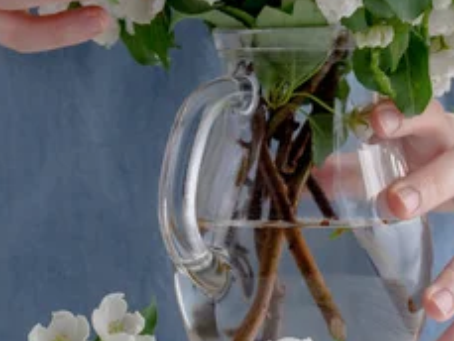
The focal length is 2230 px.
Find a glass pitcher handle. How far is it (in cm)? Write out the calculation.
Location: (191, 173)
Opposite edges: (187, 274), (211, 82)
Span in pixels = √((211 − 187)² + (274 − 82)²) = 193 px
Physical span ≈ 11.6 cm
Depth = focal length × physical span ÷ span in pixels = 2230 × 11.6 ÷ 193 = 134.0 cm
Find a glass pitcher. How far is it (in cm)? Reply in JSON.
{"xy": [290, 211], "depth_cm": 132.5}
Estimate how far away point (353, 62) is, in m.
1.338
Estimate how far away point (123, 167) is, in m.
1.849
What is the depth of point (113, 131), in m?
1.854
